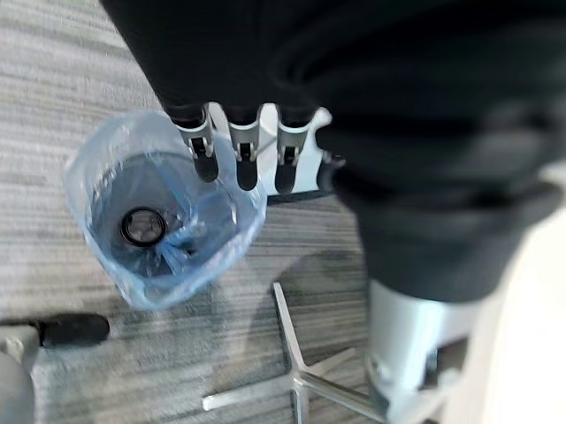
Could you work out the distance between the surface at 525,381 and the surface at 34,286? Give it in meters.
0.676 metres
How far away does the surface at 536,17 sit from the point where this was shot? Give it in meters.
0.036 metres
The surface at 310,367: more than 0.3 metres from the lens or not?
yes
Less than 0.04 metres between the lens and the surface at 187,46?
no
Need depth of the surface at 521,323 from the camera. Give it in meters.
0.193 metres
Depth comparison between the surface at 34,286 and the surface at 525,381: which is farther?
the surface at 34,286
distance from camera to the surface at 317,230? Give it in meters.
0.814 metres
